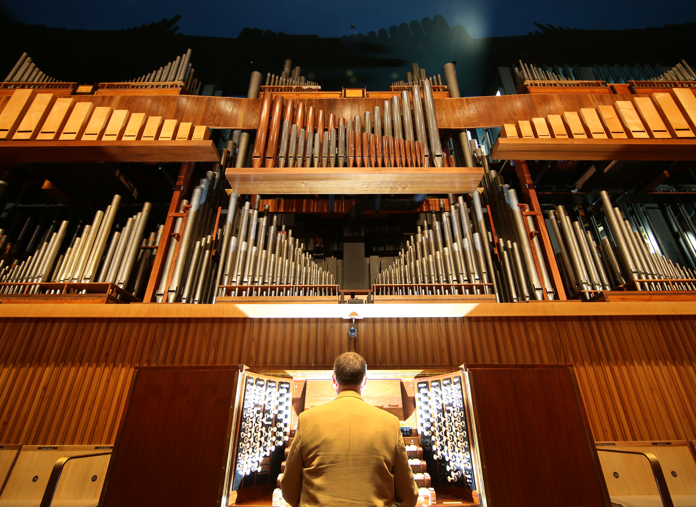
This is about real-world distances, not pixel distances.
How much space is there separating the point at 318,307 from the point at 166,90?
15.3 feet

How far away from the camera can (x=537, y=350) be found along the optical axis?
11.1 ft

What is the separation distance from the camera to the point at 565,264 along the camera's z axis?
401cm

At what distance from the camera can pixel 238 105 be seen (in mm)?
5258

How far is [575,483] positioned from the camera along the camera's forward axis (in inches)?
79.1

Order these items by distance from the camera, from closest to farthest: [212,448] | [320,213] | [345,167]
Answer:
[212,448] → [345,167] → [320,213]

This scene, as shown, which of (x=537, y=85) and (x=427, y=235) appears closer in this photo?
(x=427, y=235)

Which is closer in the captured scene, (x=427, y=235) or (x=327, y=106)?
(x=427, y=235)

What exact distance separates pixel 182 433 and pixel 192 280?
2005 mm

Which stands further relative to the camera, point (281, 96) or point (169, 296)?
point (281, 96)

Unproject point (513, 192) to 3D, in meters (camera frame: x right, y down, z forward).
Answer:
(2.02, -0.74, 4.29)

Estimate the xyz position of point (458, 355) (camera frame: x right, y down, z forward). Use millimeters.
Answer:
(1066, 980, 3385)

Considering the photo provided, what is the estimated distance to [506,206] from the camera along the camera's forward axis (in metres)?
4.32

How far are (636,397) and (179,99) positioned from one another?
6595mm

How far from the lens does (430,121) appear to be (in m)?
4.52

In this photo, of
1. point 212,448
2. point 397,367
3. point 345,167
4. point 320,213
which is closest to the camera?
point 212,448

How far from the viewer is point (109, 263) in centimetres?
396

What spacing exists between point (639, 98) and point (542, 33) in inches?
127

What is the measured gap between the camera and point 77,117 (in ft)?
14.9

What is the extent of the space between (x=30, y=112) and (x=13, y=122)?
0.26m

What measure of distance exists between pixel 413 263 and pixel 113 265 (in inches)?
132

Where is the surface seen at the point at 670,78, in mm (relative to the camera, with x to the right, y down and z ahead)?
(5427, -2946, 5918)

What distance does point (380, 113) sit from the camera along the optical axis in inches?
185
